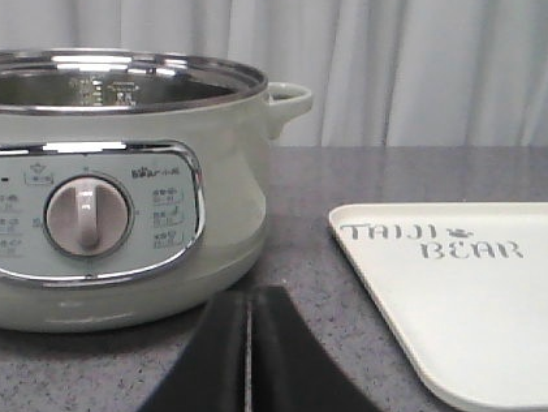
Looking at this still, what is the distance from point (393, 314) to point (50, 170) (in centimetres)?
22.3

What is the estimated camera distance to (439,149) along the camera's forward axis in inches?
32.09

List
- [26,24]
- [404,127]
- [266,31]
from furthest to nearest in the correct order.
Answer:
[404,127] > [266,31] > [26,24]

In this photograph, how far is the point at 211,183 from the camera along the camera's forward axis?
0.354 metres

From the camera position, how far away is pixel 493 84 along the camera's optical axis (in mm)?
833

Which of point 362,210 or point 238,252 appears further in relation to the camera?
point 362,210

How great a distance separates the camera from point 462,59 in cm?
79.0

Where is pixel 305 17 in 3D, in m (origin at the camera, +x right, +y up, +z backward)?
(0.038, 0.225, -0.763)

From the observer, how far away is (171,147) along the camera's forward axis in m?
0.330

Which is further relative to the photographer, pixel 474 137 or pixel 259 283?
pixel 474 137

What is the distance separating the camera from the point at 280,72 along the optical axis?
78.5 cm

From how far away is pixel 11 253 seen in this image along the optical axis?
0.317 metres

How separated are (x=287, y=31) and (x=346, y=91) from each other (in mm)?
103

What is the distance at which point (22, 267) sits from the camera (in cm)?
31.9

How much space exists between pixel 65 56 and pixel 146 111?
22.7 cm

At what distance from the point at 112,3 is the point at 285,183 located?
0.291m

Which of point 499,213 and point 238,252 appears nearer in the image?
point 238,252

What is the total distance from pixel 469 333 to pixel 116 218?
0.216 m

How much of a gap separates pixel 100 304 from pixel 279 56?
0.506 m

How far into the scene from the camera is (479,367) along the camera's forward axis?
35.7 centimetres

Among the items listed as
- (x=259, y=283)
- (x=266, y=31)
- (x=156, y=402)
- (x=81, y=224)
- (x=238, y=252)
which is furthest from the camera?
(x=266, y=31)

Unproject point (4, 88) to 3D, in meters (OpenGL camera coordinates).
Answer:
(-0.202, 0.088, -0.472)

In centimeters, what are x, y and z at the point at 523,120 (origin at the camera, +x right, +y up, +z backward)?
(32.2, 11.1, -84.7)
